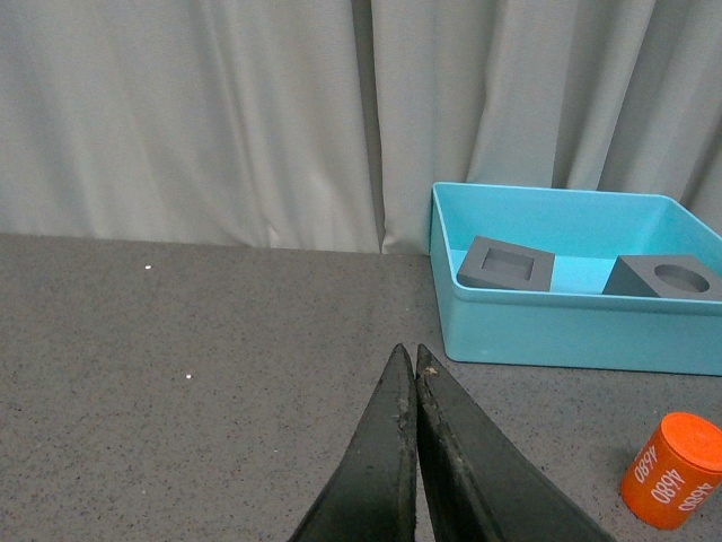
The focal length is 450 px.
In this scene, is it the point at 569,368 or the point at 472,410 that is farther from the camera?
the point at 569,368

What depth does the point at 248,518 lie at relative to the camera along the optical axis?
12.86 inches

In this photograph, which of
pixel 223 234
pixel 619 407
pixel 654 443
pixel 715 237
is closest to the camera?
pixel 654 443

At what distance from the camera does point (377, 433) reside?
7.1 cm

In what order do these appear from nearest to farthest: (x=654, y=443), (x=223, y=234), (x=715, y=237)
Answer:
(x=654, y=443) → (x=715, y=237) → (x=223, y=234)

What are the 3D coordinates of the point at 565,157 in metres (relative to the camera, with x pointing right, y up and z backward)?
(0.274, 0.160, -0.597)

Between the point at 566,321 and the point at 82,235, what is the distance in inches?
25.64

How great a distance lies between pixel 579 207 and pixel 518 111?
0.17 m

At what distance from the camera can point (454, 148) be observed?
1.894 ft

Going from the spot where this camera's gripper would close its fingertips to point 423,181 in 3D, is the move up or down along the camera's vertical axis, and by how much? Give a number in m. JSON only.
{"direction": "up", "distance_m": 0.140}

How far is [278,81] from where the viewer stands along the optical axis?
527mm

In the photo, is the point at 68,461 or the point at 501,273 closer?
the point at 68,461

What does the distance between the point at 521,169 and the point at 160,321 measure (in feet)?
1.59

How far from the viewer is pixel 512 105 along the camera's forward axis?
52.9cm

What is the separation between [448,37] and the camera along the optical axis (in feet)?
1.64

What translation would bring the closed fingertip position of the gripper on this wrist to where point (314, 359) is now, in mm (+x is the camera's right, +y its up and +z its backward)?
(-57, -66, -363)

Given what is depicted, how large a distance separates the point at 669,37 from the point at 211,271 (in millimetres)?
613

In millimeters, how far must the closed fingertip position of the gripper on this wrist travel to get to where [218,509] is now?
299

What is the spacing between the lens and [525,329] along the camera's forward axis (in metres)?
0.43

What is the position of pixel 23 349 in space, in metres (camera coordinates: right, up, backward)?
(-0.349, -0.074, -0.462)

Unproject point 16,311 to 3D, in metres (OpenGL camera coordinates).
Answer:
(-0.396, -0.038, -0.513)

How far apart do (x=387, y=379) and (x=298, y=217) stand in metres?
0.56

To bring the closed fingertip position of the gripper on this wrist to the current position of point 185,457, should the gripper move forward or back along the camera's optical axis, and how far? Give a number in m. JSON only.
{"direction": "forward", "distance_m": 0.263}

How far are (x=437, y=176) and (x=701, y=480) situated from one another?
0.42 meters

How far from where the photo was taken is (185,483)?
1.138 ft

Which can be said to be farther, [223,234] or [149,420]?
[223,234]

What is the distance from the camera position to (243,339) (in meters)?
0.49
